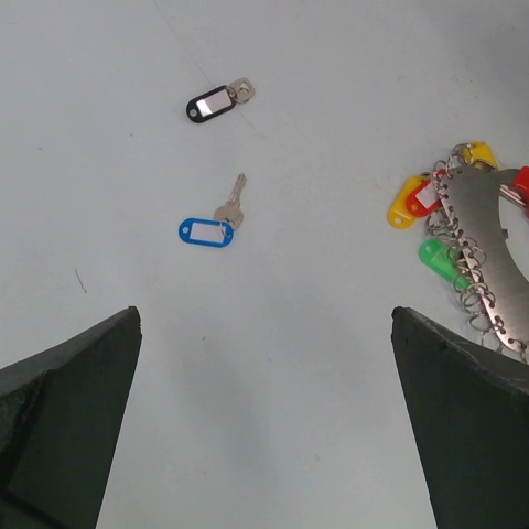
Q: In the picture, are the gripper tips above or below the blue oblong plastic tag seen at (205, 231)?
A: below
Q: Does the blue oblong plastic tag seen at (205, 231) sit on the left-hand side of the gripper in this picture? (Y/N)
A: Y
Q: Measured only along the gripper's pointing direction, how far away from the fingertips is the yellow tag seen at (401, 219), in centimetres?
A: 16.9 centimeters
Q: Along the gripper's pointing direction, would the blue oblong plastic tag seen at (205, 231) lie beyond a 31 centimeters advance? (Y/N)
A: N
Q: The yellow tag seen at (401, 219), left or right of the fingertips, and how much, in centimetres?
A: right: 10.9 centimeters
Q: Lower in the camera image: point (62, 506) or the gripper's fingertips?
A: point (62, 506)
